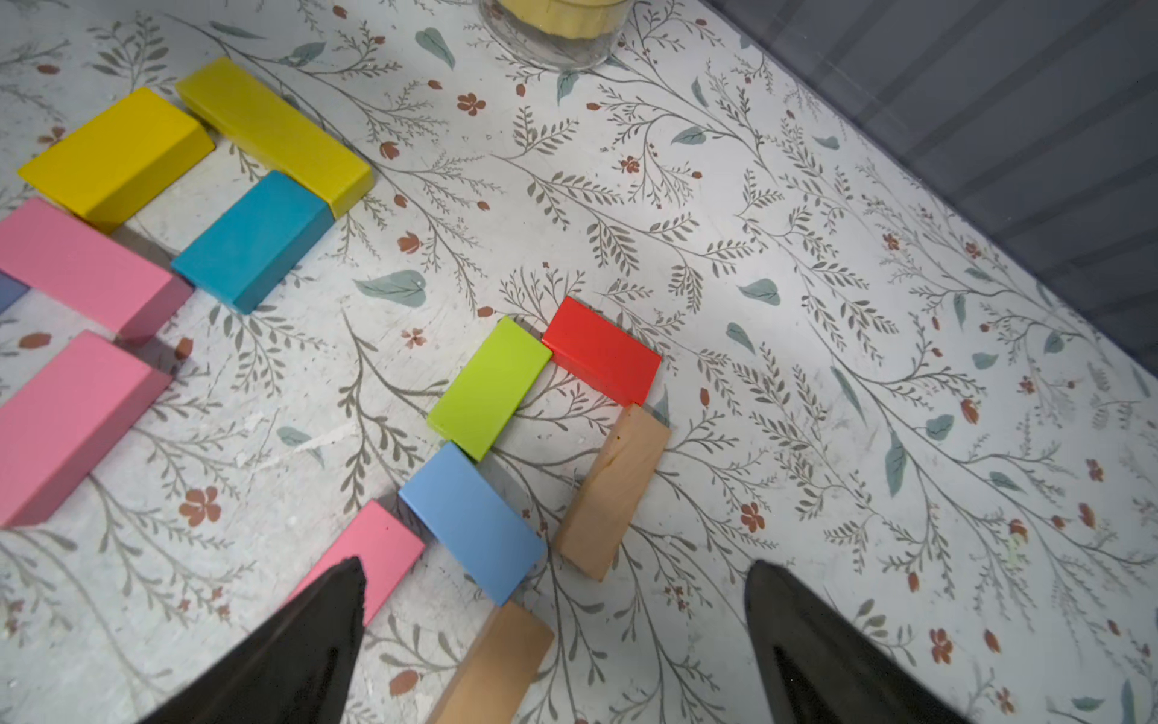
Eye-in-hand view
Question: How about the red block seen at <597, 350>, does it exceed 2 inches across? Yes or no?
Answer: no

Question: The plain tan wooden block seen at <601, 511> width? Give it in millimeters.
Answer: Maybe 27 millimeters.

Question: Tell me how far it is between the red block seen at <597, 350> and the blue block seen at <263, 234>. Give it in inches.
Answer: Roughly 6.4 inches in a straight line.

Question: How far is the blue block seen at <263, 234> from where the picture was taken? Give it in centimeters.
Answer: I'd estimate 18.2 centimeters.

